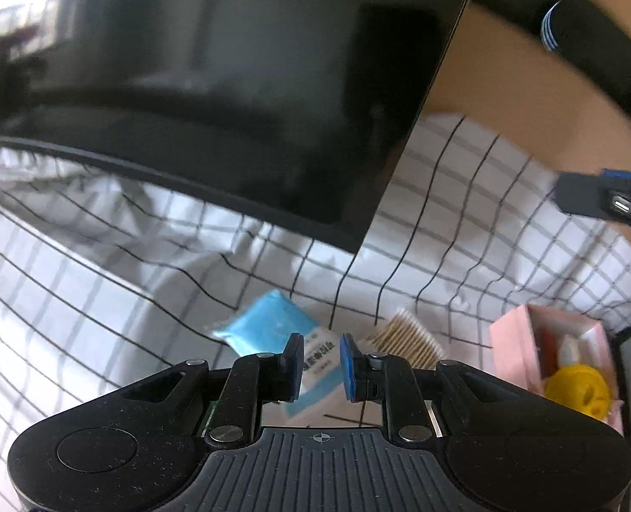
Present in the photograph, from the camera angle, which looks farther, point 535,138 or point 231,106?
point 535,138

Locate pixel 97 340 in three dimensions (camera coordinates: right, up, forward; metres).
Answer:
(-0.183, -0.070, 0.219)

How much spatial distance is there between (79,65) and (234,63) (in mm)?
148

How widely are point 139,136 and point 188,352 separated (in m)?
0.190

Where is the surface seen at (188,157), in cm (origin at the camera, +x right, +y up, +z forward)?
(-9.8, 7.6, 22.6)

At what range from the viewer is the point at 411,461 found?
5.1cm

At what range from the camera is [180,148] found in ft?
0.729

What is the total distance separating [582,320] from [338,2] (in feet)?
1.526

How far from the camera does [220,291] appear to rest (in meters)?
0.298

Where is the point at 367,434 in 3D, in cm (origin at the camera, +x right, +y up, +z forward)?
(1.1, -3.8, 6.0)

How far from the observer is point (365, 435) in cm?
6.0

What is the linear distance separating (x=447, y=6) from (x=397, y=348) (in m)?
0.285

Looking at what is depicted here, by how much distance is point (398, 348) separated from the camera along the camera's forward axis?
0.980 feet

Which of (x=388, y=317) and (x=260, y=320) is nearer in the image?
(x=260, y=320)

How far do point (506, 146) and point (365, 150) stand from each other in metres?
0.199

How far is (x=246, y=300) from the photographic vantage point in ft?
1.021

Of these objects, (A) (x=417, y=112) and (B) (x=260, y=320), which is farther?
(B) (x=260, y=320)

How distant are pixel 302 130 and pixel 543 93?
24.6 centimetres

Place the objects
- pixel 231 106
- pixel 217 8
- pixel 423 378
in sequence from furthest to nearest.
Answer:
pixel 231 106 > pixel 217 8 > pixel 423 378

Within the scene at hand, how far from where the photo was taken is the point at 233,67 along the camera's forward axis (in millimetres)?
169

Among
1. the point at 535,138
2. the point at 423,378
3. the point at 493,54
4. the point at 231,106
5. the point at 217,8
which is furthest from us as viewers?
the point at 535,138

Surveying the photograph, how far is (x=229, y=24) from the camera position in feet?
0.486

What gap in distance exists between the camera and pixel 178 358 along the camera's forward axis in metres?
0.257
